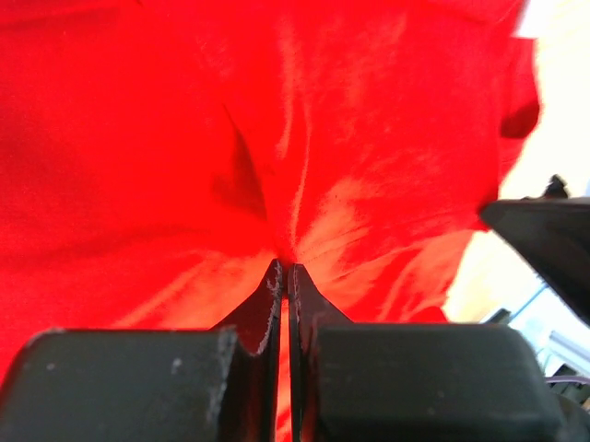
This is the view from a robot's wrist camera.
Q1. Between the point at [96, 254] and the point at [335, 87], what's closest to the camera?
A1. The point at [96, 254].

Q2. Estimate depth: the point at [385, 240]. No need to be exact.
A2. About 8 in.

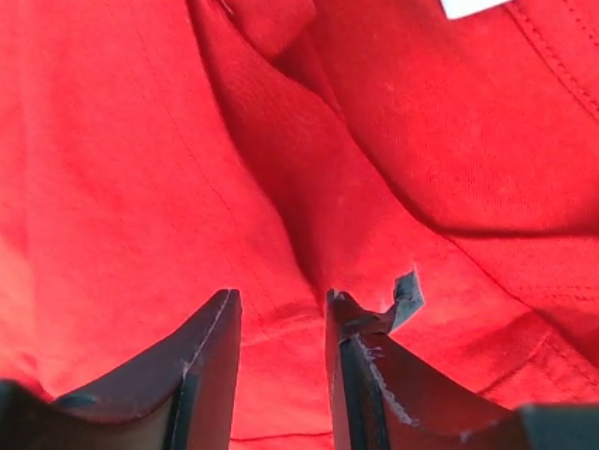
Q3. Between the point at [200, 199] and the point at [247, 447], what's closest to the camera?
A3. The point at [200, 199].

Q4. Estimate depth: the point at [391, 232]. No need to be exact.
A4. About 6 in.

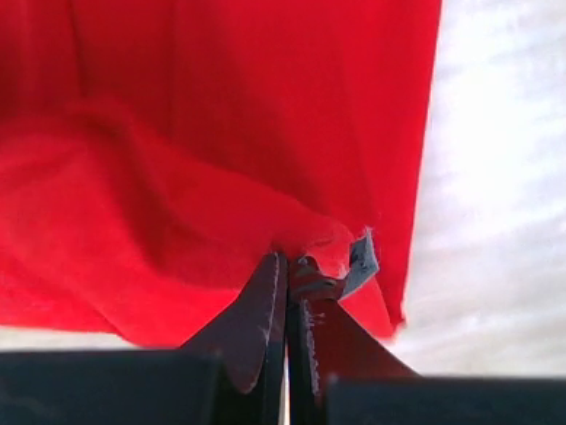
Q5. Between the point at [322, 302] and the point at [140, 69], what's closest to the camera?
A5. The point at [322, 302].

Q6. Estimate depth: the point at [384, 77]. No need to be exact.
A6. About 9 in.

